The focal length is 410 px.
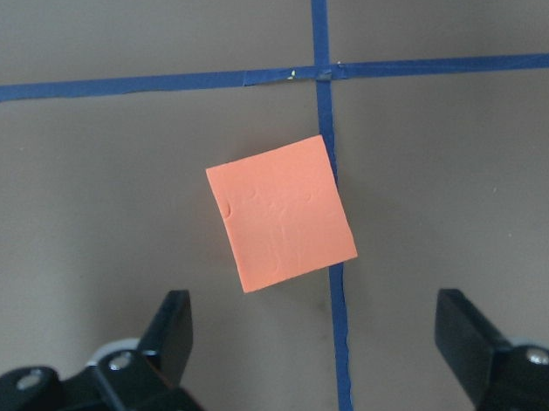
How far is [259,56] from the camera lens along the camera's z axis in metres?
0.253

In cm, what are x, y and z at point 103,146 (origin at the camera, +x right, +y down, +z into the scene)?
(-10.2, -3.6, 24.6)

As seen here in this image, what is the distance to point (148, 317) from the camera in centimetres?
25.2

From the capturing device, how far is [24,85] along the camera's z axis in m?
0.241

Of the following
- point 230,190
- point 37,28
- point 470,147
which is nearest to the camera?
point 230,190

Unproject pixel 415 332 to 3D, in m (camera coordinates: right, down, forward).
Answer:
(0.093, 0.083, 0.267)

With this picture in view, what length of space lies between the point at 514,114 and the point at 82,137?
0.908ft

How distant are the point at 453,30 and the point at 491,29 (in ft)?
0.089

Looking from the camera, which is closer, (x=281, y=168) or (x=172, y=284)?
(x=281, y=168)

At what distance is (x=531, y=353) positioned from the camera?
101 mm

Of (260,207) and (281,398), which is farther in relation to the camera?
(281,398)

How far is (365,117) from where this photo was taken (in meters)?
0.260

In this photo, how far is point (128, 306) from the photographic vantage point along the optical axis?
251 millimetres

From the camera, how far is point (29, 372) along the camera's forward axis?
97mm

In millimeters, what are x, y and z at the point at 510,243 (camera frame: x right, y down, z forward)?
(159, 26, 272)

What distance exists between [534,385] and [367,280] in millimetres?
175

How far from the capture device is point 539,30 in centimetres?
26.9

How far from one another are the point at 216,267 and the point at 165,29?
149mm

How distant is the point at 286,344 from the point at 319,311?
29mm

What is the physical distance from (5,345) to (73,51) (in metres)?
0.179

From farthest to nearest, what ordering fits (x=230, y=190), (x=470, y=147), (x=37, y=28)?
(x=470, y=147), (x=37, y=28), (x=230, y=190)

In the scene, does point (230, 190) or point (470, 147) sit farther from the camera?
point (470, 147)

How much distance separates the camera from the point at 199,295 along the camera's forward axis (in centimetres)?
25.4
